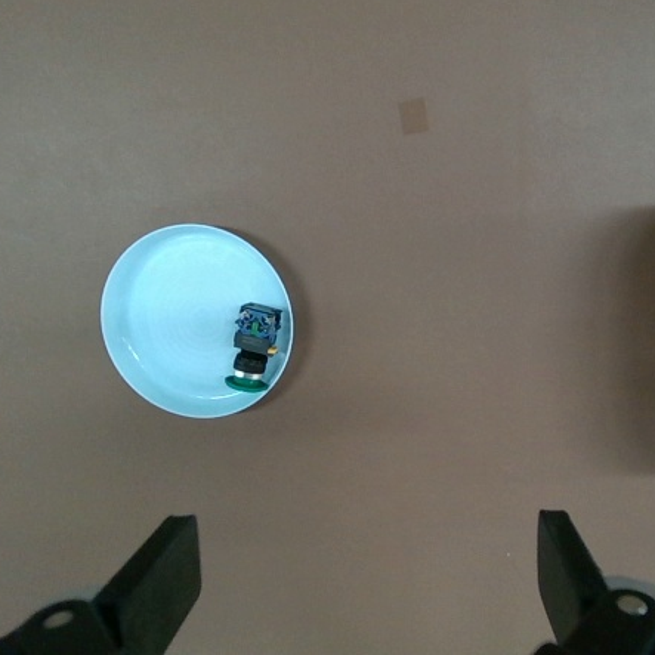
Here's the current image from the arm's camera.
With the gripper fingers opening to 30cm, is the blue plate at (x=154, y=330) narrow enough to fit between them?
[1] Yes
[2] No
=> [1] Yes
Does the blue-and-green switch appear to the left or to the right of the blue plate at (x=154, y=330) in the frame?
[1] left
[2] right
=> [2] right
